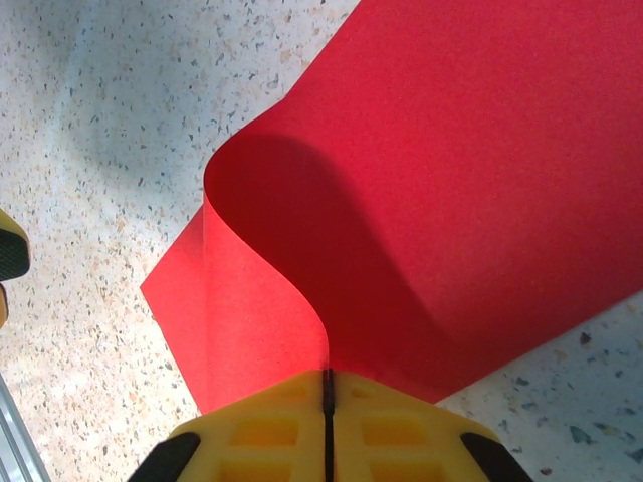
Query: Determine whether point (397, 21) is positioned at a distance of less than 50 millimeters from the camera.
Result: No
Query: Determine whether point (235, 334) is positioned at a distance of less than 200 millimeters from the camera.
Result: Yes
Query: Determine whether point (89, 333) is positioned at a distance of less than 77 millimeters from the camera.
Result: No
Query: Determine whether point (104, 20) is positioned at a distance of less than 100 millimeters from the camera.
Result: No
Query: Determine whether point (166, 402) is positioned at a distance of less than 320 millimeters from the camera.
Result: Yes
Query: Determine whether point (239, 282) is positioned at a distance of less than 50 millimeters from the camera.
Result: No
